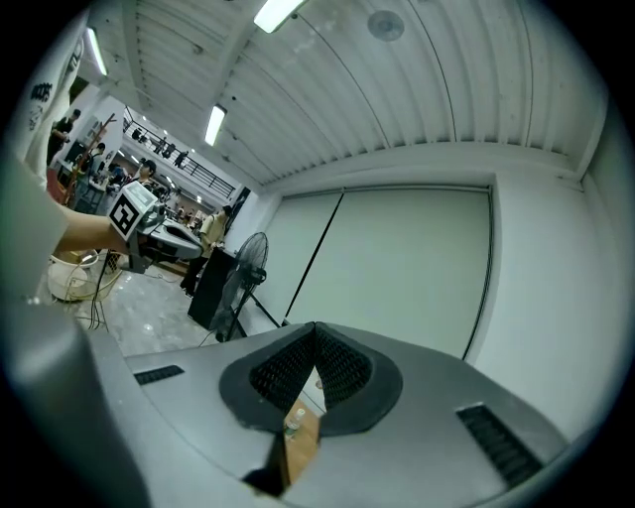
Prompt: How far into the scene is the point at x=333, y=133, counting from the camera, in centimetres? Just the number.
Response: 154.8

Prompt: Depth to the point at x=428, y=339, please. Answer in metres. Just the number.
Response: 0.866

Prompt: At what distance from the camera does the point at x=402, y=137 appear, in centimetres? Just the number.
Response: 122.9

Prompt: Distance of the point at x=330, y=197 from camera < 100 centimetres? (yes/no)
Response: No

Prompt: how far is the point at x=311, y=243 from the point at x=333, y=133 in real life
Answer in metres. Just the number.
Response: 1.449

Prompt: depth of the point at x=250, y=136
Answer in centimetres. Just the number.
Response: 203.0

